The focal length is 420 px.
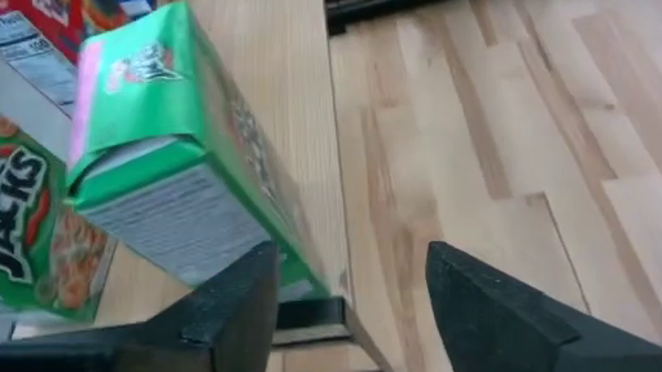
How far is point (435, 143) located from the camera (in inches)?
16.02

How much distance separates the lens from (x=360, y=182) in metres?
0.40

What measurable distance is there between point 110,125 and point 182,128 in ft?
0.07

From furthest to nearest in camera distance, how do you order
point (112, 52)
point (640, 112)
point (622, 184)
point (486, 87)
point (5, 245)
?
point (486, 87), point (640, 112), point (622, 184), point (5, 245), point (112, 52)

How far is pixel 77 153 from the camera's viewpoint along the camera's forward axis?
0.11 meters

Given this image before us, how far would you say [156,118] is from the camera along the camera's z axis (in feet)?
0.35

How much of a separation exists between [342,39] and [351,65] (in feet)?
0.16

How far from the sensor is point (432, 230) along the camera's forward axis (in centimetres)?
36.1

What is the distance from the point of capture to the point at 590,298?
30.6cm

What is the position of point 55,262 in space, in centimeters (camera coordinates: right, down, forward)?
(-13.5, 3.8, 19.9)

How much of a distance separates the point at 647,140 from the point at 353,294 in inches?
12.30

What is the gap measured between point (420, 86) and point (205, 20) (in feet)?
0.74

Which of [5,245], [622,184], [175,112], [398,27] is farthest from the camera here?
[398,27]

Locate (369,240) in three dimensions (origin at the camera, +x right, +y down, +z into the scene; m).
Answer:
(0.034, 0.048, 0.370)

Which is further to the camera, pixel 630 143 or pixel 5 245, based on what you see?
pixel 630 143

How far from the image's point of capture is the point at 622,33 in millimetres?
422

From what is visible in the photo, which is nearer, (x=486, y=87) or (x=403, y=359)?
(x=403, y=359)

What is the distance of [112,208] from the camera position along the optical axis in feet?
0.37

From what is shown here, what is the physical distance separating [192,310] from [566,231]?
339 mm

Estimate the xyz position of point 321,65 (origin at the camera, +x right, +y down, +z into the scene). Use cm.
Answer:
(-0.6, -8.2, 28.5)

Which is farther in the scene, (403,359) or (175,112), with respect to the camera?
(403,359)

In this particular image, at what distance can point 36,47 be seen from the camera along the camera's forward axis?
224 millimetres

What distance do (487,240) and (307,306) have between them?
0.741ft
